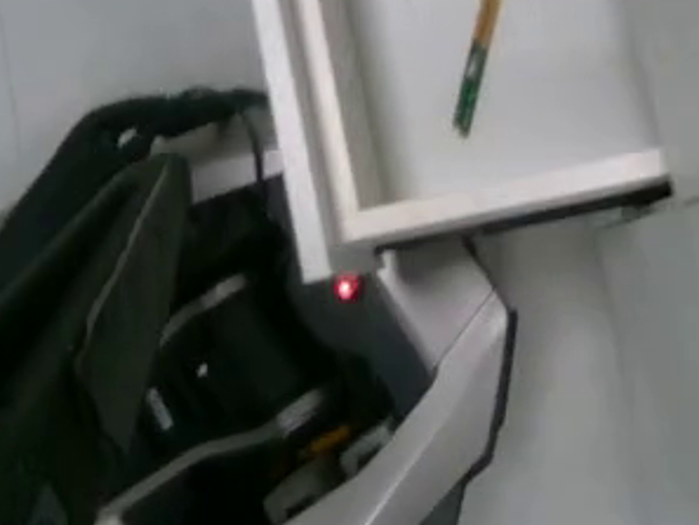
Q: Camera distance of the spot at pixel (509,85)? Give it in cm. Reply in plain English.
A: The spot at pixel (509,85) sits about 62.7 centimeters away.
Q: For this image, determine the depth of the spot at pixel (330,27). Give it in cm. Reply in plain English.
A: It's 56.0 centimeters away.
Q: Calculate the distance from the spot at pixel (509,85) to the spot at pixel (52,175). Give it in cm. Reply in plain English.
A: 50.3 centimeters or so.
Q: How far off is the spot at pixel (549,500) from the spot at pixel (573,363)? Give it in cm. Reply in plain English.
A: Straight line: 17.6 centimeters.
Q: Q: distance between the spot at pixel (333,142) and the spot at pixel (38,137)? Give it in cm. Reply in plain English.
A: Around 76.5 centimeters, point to point.
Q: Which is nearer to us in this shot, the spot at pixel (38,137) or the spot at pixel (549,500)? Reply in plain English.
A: That's the spot at pixel (549,500).
